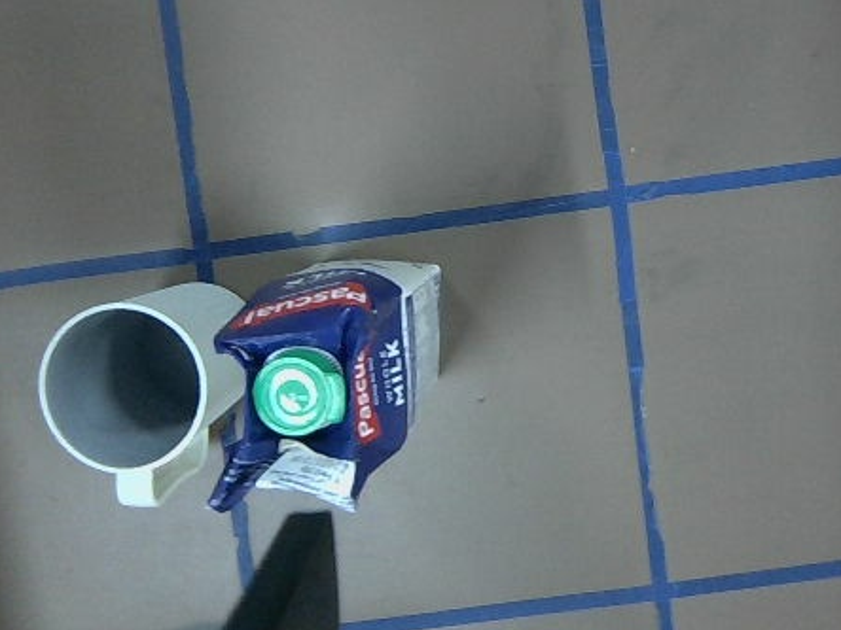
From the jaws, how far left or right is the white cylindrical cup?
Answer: 23.4cm to the left.
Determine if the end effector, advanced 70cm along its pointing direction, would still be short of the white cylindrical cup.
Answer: No.
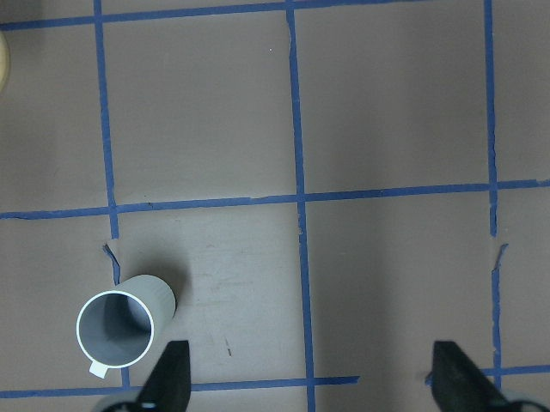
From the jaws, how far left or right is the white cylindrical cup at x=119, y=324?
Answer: 20.9cm to the left.
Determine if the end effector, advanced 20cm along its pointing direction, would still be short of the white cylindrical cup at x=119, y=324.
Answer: Yes.
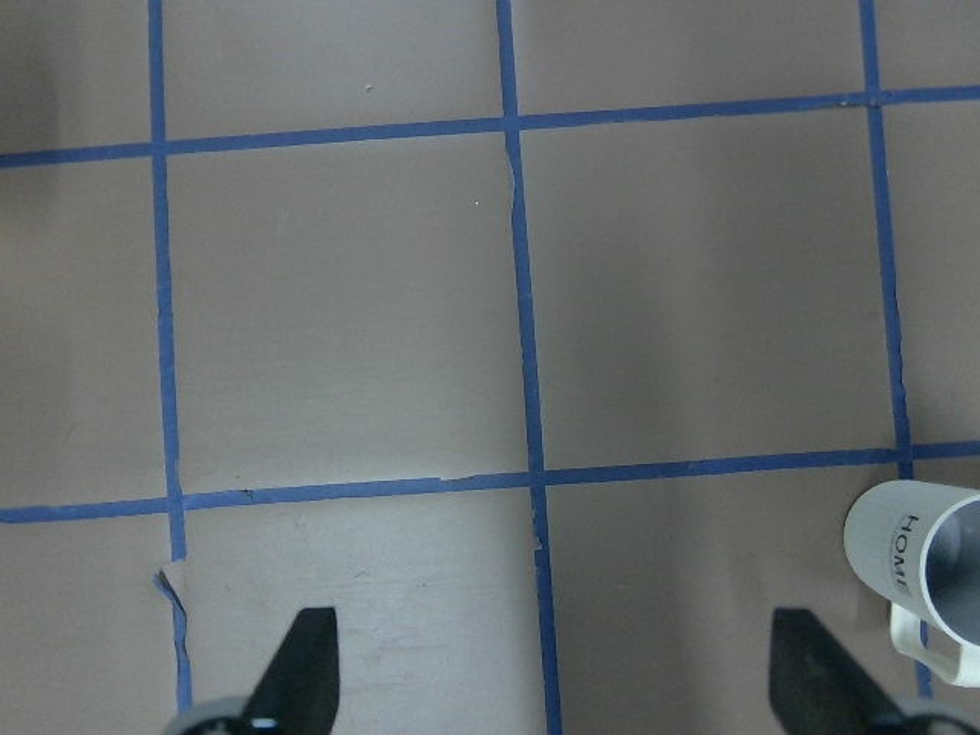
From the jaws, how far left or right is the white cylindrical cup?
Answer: 21.2cm to the right.
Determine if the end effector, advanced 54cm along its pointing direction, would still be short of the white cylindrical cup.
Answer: No.
